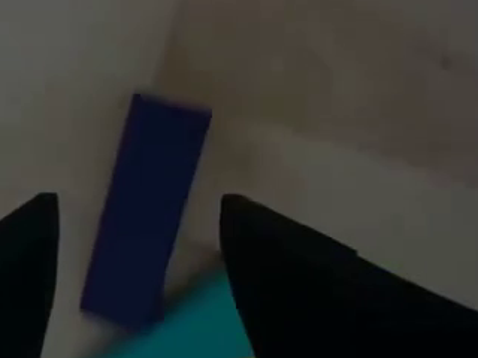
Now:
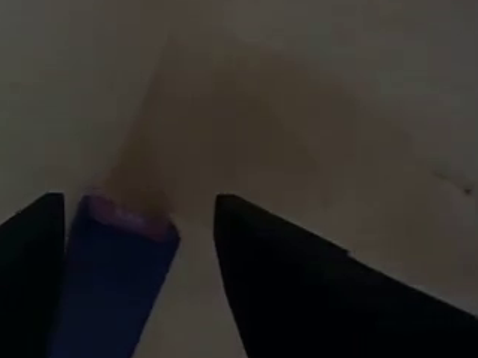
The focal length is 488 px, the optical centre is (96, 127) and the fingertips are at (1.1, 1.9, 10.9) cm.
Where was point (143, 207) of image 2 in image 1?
[182, 96]
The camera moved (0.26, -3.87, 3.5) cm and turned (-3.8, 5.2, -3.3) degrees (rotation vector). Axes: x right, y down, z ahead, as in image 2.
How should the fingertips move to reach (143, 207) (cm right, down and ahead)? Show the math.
Match in image 1: (182, 96)
Lens distortion: small
Corrected for the turn = (182, 96) rotated by (3.8, -5.2, 3.3) degrees = (140, 68)
Shift in y = 68 - 207 = -139 px
Pixels from centre = 68 - 127 = -59 px
Depth = (focal length × move down - pixels from centre × move ahead) / shift = (488 × (-3.87) - (-59) × 3.5) / (-139) = (-1888.56 - (-206.5)) / (-139) = -1682.06 / (-139) = 12.1 cm
Right of the camera = (x - centre x) × depth / focal length = (143 - 96) × 12.1 / 488 = 1.2 cm
Down from the camera = (y - centre y) × depth / focal length = (207 - 127) × 12.1 / 488 = 2.0 cm
From the fingertips = (right, down, depth) - fingertips = (1.2, 2.0, 12.1) - (1.1, 1.9, 10.9) = (0.1, 0.1, 1.2) cm
Is that point where the fingertips would close? maybe
